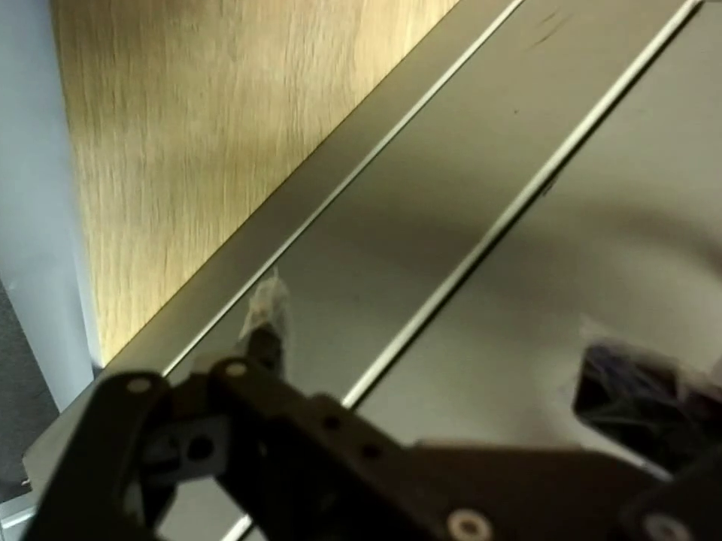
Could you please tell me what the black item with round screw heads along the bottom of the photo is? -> Part of the robot's gripper
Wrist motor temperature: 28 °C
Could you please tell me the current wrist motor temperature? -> 28 °C
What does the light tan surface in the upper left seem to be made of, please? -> Wood or wood-look laminate
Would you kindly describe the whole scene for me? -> A dark gripper is held in front of flat grey panels separated by lighter diagonal strips. A light surface with wood grain is at the upper left, beside a pale bluish-grey panel, with a bit of dark floor at the left edge. Parts of the gripper look blurry.
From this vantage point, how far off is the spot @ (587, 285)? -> 19.4 centimetres
